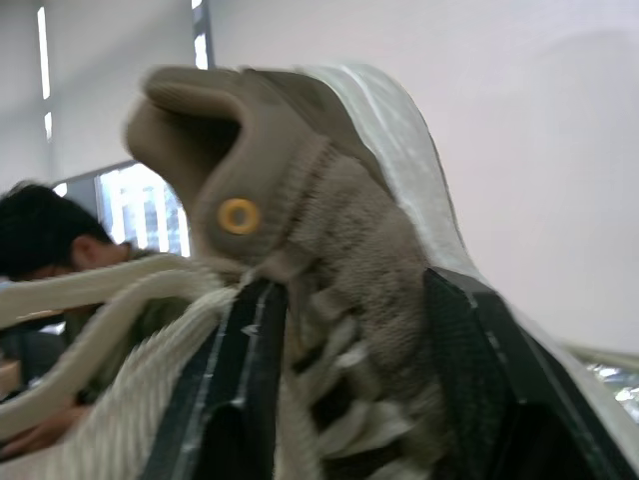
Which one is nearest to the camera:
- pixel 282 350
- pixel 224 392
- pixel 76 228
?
pixel 224 392

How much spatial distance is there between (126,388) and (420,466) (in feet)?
0.218

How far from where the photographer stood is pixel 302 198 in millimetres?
92

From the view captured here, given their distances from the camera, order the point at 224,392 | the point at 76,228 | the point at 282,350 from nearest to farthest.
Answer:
the point at 224,392, the point at 282,350, the point at 76,228

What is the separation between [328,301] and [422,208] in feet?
0.143

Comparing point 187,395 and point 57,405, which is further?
point 57,405

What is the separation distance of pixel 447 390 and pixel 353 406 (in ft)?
0.073

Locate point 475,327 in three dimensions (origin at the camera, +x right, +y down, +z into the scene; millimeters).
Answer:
(29, 16, 72)

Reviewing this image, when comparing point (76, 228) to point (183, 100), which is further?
point (76, 228)

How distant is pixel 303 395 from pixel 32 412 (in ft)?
0.248

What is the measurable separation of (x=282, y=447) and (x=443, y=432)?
0.037 metres

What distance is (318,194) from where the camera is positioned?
0.093 m

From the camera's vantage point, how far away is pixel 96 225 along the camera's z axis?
901 mm

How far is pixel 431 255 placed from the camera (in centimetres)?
10.6

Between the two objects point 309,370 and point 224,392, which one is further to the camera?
point 309,370

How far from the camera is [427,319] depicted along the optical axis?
94 mm

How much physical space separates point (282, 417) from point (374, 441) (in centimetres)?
2.2

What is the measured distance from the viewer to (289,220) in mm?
92

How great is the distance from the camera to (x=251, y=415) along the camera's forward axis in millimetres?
64

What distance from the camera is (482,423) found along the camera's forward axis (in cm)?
6.9

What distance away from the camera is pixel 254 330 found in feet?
0.242

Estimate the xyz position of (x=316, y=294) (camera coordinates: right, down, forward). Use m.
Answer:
(-0.001, 0.012, 0.095)

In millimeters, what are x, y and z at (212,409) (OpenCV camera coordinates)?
(-17, 26, 61)
